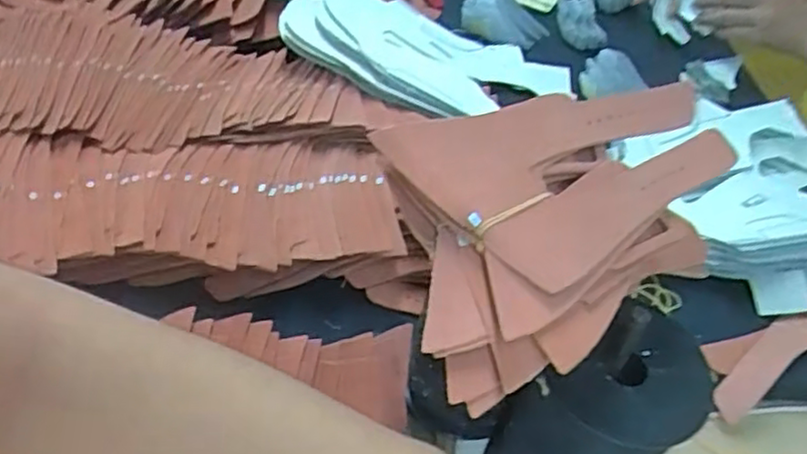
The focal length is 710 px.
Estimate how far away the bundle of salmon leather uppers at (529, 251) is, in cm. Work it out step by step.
Edges: (415, 235), (735, 154)
Actual size ≈ 18.9 cm
Size in the image = √((735 − 415)² + (235 − 154)²) = 330 px
Depth = focal length × actual size ÷ size in the image = 710 × 18.9 ÷ 330 = 40.7 cm
